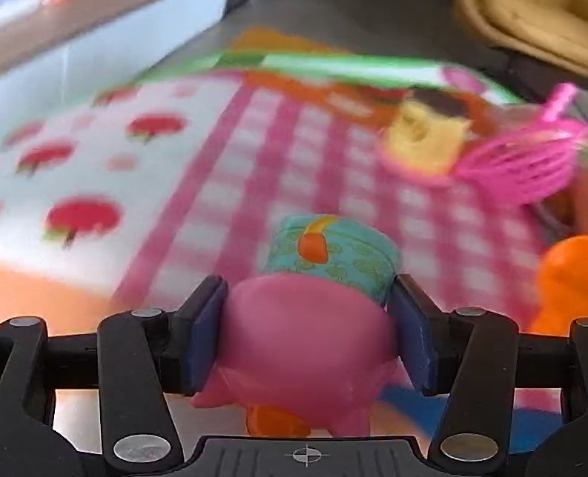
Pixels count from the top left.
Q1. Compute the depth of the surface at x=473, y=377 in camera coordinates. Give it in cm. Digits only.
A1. 8.1

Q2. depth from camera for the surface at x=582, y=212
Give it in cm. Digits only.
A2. 27.5

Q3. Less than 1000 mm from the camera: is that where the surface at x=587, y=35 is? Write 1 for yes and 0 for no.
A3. 0

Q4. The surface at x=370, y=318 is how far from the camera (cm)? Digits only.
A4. 12.7

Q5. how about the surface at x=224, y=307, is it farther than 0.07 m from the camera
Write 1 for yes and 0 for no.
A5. 1

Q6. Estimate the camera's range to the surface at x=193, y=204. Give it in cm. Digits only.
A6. 23.1

